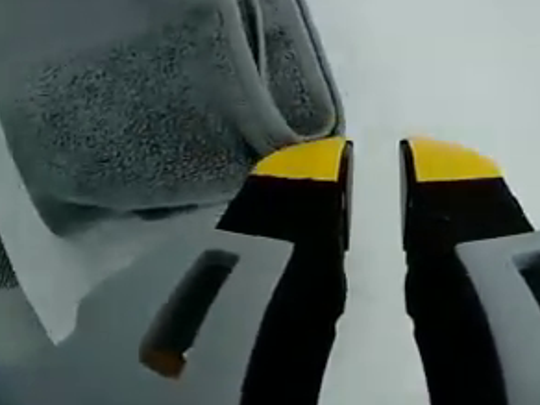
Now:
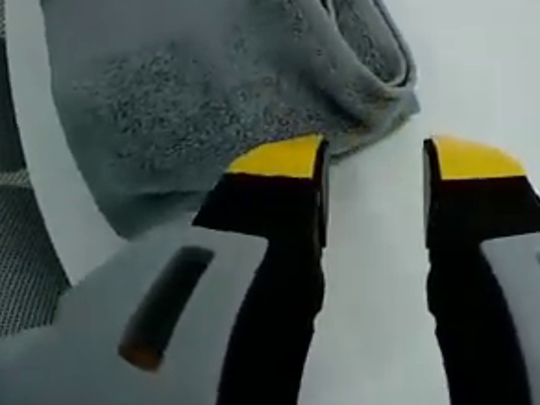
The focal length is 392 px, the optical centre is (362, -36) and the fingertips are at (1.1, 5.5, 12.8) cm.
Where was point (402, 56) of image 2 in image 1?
[332, 104]
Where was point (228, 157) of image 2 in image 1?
[153, 184]
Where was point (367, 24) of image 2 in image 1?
[301, 66]
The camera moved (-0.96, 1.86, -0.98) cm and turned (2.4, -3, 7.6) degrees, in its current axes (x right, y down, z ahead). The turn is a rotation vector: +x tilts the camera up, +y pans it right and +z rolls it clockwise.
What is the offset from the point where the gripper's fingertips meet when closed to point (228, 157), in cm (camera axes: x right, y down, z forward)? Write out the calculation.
In image 1: (153, 184)
Lens distortion: too large to triangulate
Depth: about 13.3 cm
Right of the camera: about -5.2 cm
Down from the camera: about 7.5 cm
From the fingertips = (right, down, depth) - fingertips = (-5.2, 7.5, 13.3) - (1.1, 5.5, 12.8) = (-6.3, 2.0, 0.5) cm
Would the fingertips close on that exact spot? no
